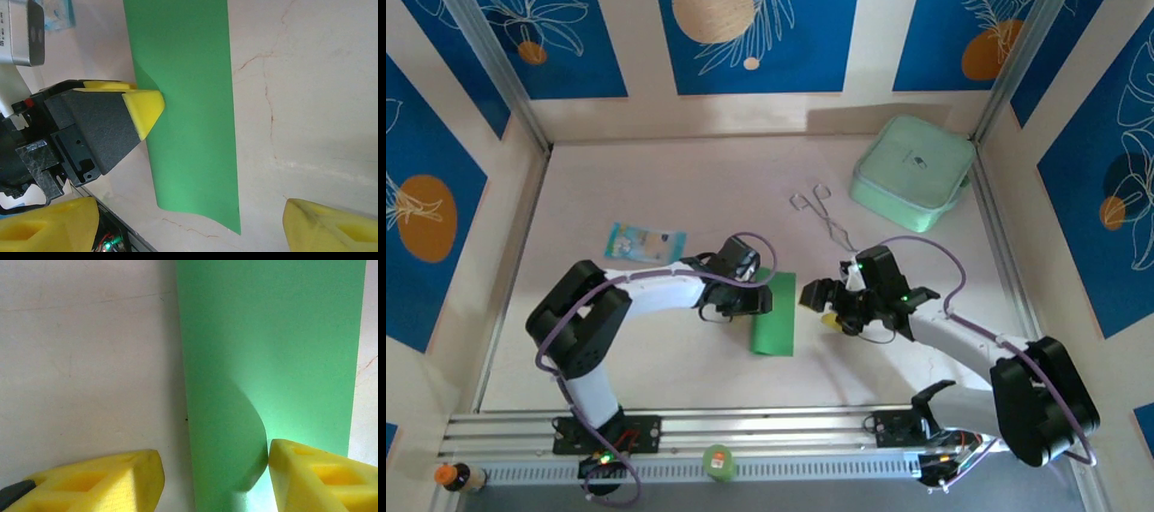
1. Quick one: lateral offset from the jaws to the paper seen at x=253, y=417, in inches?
0.6 in right
